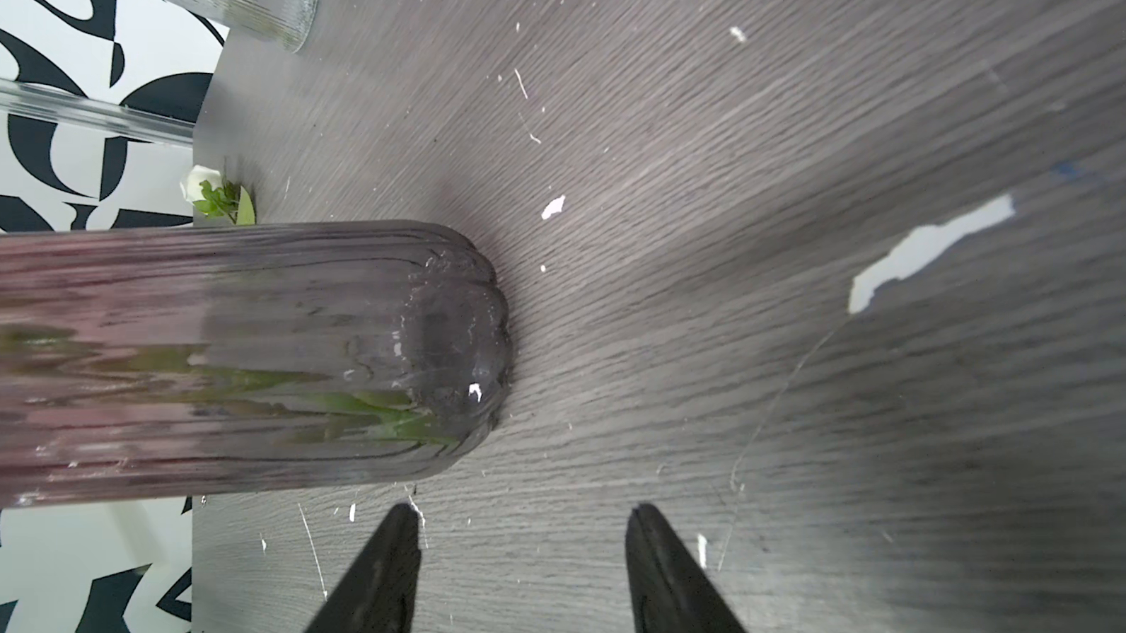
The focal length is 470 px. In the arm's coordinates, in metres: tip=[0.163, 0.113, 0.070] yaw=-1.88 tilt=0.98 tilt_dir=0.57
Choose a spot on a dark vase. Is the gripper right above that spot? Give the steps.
Dark vase: at (124, 363)
Going straight down, the gripper lands at: (692, 455)
Gap right in the image ≈ -0.112 m
Gap up in the image ≈ 0.025 m
Image right, in the arm's axes = (cos(yaw), sin(yaw)) = (cos(-1.88), sin(-1.88)) = (-0.304, -0.953)
Image up, in the arm's axes = (-sin(yaw), cos(yaw)) = (0.953, -0.304)
Move = gap right * image right + gap up * image up = -0.112 * (-0.304, -0.953) + 0.025 * (0.953, -0.304) = (0.058, 0.099) m
New position = tip + move = (0.163, 0.113) + (0.058, 0.099) = (0.221, 0.212) m
Length of the move = sqrt(0.058^2 + 0.099^2) = 0.115 m
Lined up (within 0.02 m)? 0.115 >= 0.02, so no
